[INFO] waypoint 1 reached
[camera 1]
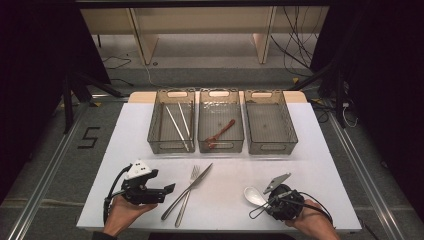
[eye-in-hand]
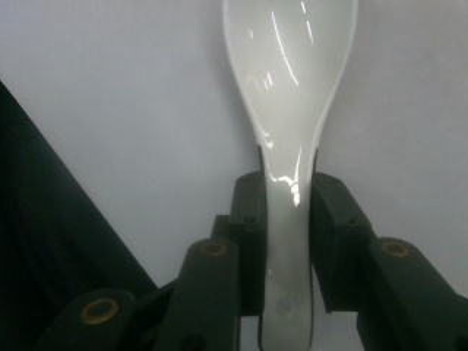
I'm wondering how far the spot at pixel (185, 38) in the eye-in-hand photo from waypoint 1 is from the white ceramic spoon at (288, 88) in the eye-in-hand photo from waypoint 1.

Approximately 5.5 cm.

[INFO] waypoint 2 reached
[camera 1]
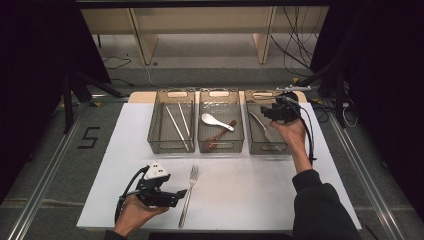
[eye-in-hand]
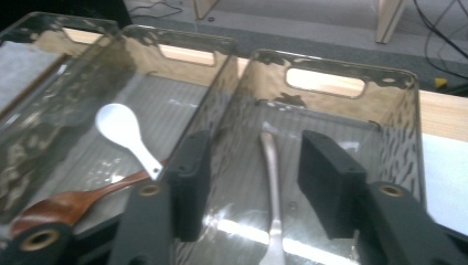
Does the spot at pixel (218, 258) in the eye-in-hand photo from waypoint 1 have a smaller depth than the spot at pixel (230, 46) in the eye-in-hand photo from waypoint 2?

Yes.

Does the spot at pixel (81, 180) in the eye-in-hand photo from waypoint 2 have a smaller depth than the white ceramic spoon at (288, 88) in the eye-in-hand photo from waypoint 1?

No.

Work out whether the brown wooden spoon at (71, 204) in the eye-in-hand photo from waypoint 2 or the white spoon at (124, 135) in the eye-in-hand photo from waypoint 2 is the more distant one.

The white spoon.

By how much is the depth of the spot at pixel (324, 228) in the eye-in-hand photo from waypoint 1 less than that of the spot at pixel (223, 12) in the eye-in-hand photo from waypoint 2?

165.6 cm.

